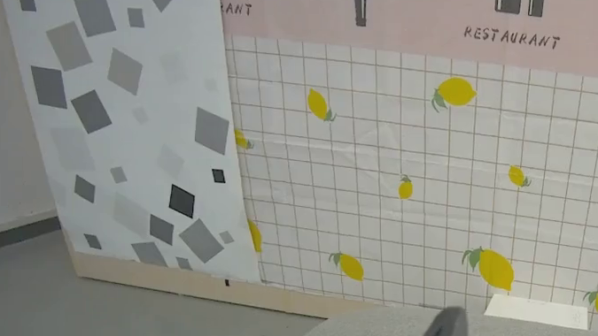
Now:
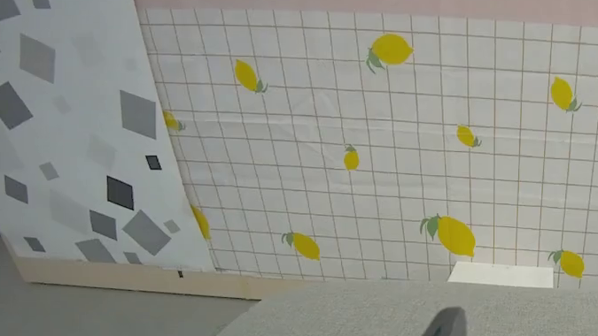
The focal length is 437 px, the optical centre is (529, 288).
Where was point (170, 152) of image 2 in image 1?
[236, 168]
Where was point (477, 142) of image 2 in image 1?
[527, 183]
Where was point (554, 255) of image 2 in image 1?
[589, 296]
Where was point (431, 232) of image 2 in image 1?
[472, 264]
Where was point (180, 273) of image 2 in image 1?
[227, 282]
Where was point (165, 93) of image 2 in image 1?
[239, 113]
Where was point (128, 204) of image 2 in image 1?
[188, 212]
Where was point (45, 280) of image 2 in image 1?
[97, 276]
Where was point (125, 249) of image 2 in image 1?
[178, 254]
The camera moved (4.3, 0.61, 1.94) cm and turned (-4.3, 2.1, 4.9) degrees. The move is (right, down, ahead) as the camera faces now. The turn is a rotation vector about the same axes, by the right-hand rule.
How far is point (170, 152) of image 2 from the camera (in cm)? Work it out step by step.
In image 1: (236, 168)
Lens distortion: too large to triangulate
Estimated depth ≈ 88.6 cm
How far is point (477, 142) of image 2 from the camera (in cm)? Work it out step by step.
In image 1: (527, 183)
Lens distortion: small
Without the rotation = (527, 183) rotated by (4.3, -2.1, -4.9) degrees = (500, 149)
Parallax in x = 500 − 477 = 23 px
Pixels from centre = 500 − 529 = -29 px
Depth = (focal length × move right − pixels from centre × move ahead) ÷ parallax = (437 × 4.3 − (-29) × 1.94) ÷ 23 = (1879.1 − (-56.26)) ÷ 23 = 1935.36 ÷ 23 = 84.1 cm
